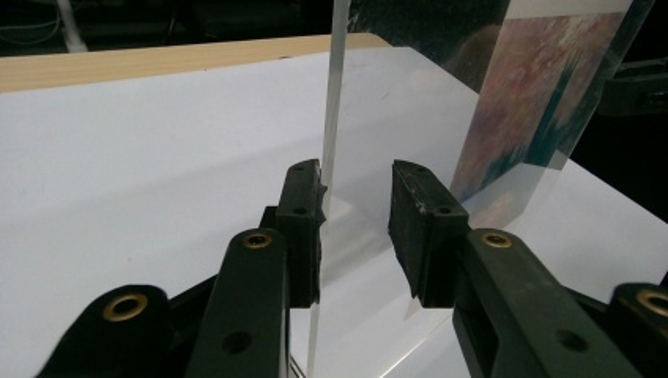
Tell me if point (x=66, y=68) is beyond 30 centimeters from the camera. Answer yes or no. Yes.
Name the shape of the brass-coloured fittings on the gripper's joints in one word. Round
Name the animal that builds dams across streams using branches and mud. The beaver
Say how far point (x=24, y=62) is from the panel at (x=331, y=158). Roughly 46.2 centimeters in a straight line.
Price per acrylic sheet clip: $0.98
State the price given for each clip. $0.98
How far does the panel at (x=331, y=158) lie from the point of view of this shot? About 9.6 centimeters.
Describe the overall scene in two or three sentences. A black two-fingered gripper is reaching toward a clear, transparent sheet standing upright on a white surface. A picture with pinkish and dark teal colours is visible at or through the clear material on the right. A light wooden edge and a dark background can be seen behind the white surface.
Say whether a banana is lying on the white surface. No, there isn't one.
